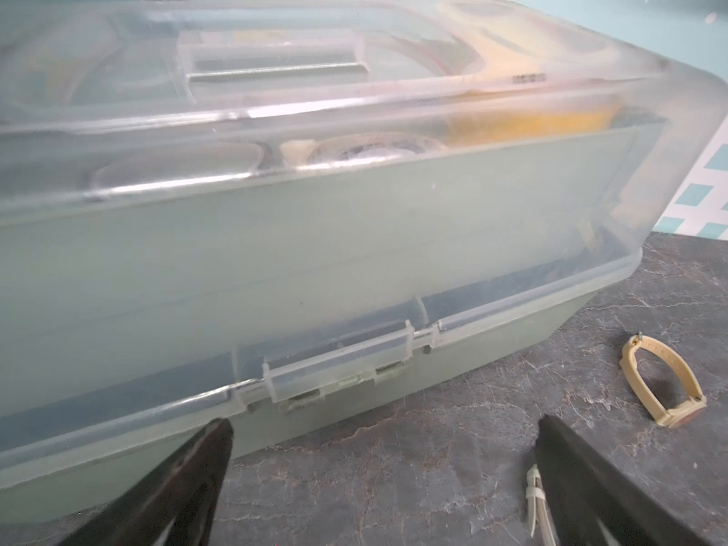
What distance separates the spot at pixel <501, 158> from the camera?
approx. 4.6 in

At what distance from the camera does the spot at pixel <322, 242> appear?
approx. 4.7 in

Figure out the depth difference between the spot at pixel <286, 392> and the closer spot at pixel <80, 140>
approx. 2.2 in

What depth would a depth sensor at the camera report for the spot at pixel <285, 259>?
approx. 4.7 in

Based on this photo, what's the distance between the spot at pixel <501, 158> and the spot at pixel <285, 259>?
approx. 3.6 in

Distance between the spot at pixel <80, 140> and the spot at pixel <286, 392> please
approx. 4.2 in

How far do you reckon the spot at pixel <378, 508> is from the spot at pixel <74, 183>?
approx. 9.0 in

